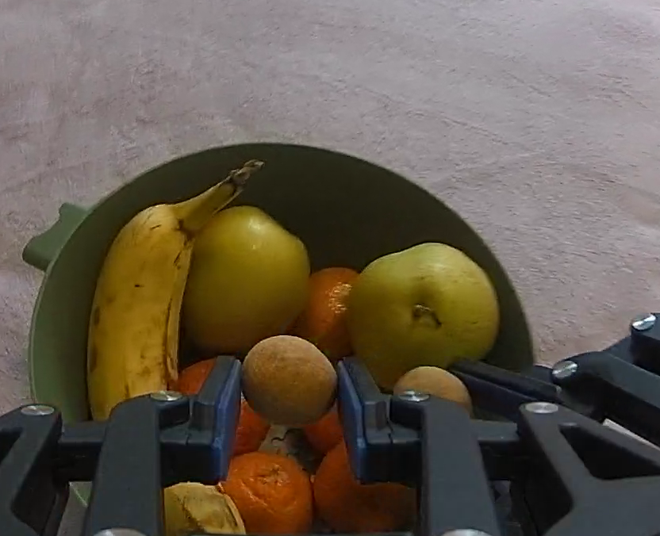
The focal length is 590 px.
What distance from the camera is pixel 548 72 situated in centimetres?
44.8

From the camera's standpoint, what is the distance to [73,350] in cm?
21.9

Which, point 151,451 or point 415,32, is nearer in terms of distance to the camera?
point 151,451

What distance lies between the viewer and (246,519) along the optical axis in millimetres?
210

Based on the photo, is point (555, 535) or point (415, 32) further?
point (415, 32)

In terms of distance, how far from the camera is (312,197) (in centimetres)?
27.9

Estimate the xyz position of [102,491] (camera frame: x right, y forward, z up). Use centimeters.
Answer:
(-3.0, 7.2, -3.1)

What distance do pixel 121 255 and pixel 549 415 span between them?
0.180 meters

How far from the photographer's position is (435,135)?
1.262 feet

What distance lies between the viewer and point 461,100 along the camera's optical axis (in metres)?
0.409

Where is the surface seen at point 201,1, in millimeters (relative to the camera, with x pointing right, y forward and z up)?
(-100, 429, 211)

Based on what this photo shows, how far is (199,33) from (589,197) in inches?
11.89

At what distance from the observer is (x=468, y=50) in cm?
44.5

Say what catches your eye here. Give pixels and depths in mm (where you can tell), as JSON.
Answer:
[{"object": "bowl", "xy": [491, 274]}, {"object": "brown fruit", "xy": [290, 391], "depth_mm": 144}, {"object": "oranges", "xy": [269, 492], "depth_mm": 216}]

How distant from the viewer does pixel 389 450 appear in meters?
0.106

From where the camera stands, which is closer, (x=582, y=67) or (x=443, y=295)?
(x=443, y=295)

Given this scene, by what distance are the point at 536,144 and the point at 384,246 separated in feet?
0.602

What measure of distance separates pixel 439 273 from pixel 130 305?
12.0cm
